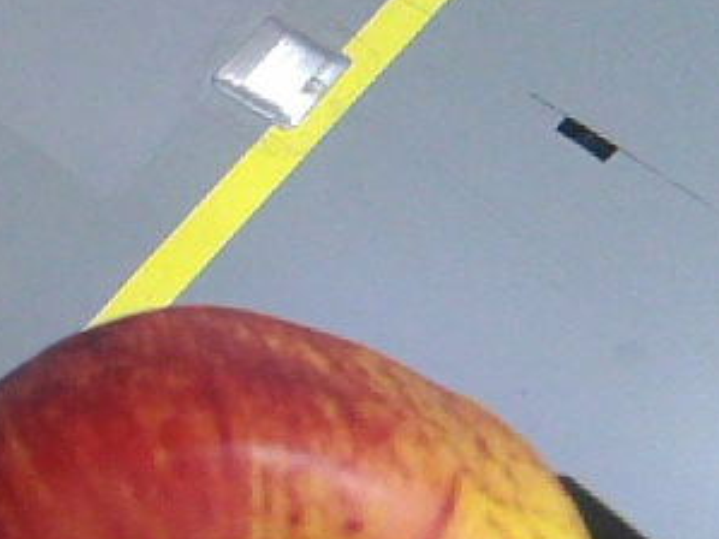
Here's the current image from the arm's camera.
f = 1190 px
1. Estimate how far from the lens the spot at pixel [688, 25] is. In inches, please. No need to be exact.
Somewhere near 54 inches.
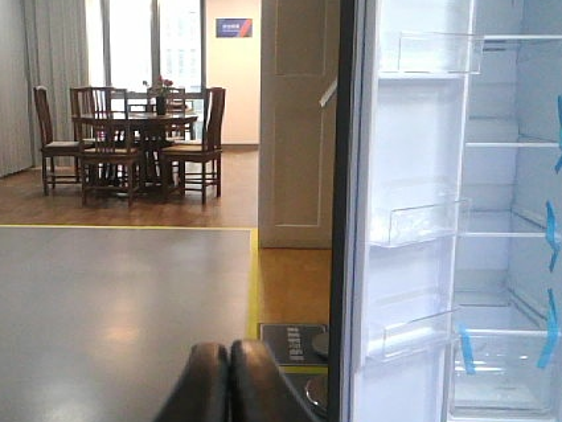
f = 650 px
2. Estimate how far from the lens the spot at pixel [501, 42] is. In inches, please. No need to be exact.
Somewhere near 87 inches.
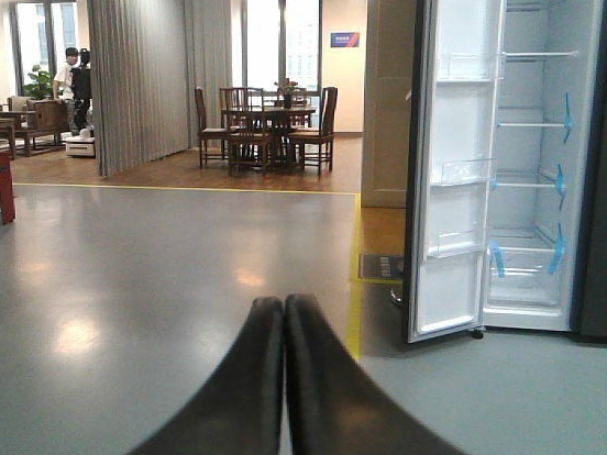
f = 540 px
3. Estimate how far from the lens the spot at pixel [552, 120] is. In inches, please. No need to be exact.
Somewhere near 98 inches.
